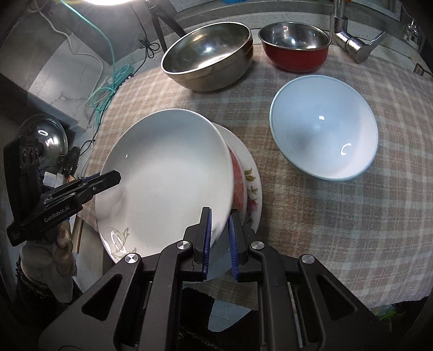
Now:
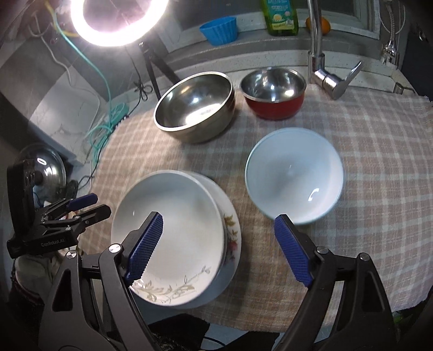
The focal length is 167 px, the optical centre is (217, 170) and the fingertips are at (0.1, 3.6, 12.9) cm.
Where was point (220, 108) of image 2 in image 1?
[237, 51]
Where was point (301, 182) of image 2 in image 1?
[331, 136]
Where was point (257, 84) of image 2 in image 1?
[277, 37]
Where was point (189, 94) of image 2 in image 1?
[201, 43]
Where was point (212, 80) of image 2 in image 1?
[227, 29]
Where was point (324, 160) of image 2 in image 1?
[356, 114]
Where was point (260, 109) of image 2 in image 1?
[281, 58]
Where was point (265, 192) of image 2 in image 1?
[293, 142]
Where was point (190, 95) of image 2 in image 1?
[202, 44]
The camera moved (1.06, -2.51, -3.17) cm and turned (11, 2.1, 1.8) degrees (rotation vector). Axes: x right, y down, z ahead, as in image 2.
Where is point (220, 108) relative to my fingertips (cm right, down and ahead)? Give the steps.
Match in image 1: (237, 51)
Lens distortion: too large to triangulate
Depth ~ 21.6 cm
Right of the camera ~ 0.5 cm
Down from the camera ~ -8.5 cm
Offset = (right, down, depth) - fingertips = (0.5, -8.5, 21.6) - (0.1, 3.6, 12.9) = (0.4, -12.1, 8.7) cm
If I closed now, would that point be between the fingertips? no
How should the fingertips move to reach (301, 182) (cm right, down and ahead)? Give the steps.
Match in image 1: (331, 136)
Lens distortion: too large to triangulate
Depth ~ 19.0 cm
Right of the camera ~ 10.6 cm
Down from the camera ~ 1.4 cm
Offset = (right, down, depth) - fingertips = (10.6, 1.4, 19.0) - (0.1, 3.6, 12.9) = (10.5, -2.2, 6.1) cm
If I closed now, would that point be between the fingertips? no
